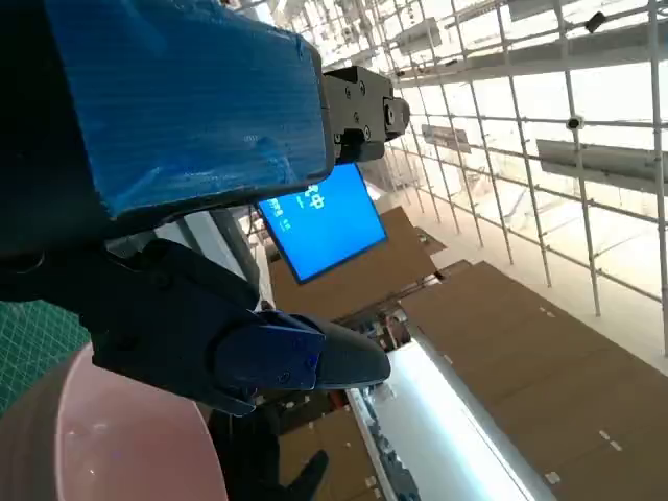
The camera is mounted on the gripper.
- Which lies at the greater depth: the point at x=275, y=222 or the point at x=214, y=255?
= point at x=275, y=222
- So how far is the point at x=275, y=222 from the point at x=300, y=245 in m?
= 0.11
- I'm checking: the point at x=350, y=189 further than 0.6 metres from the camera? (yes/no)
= yes
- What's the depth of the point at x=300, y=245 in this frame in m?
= 1.35
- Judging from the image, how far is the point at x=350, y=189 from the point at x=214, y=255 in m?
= 0.51
